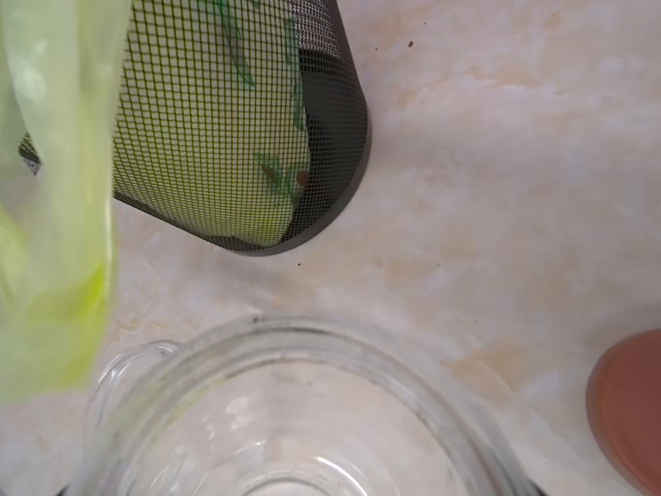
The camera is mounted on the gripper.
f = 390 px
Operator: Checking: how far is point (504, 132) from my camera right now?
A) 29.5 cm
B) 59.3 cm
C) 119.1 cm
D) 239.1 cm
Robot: A
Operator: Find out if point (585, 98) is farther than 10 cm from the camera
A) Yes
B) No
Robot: A
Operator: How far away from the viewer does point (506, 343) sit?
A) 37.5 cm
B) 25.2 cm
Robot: B
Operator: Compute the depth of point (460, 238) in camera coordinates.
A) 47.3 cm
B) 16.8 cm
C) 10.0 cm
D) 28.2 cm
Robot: D
